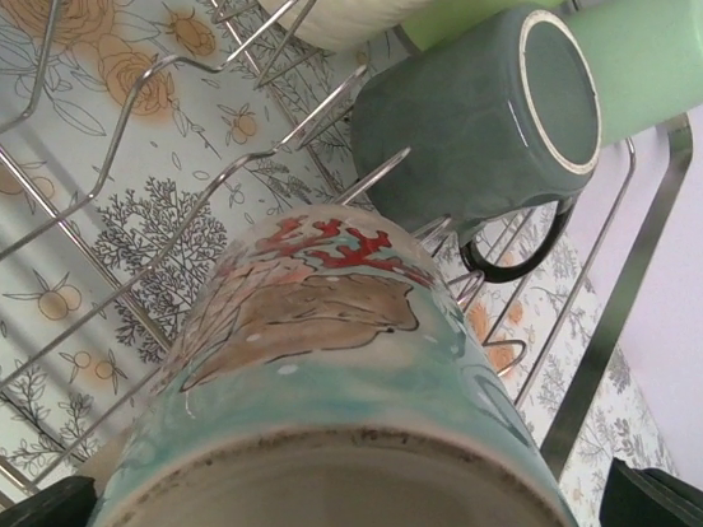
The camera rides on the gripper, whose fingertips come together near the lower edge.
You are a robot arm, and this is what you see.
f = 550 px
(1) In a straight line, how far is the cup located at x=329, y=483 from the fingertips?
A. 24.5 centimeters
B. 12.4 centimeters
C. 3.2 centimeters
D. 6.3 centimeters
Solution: C
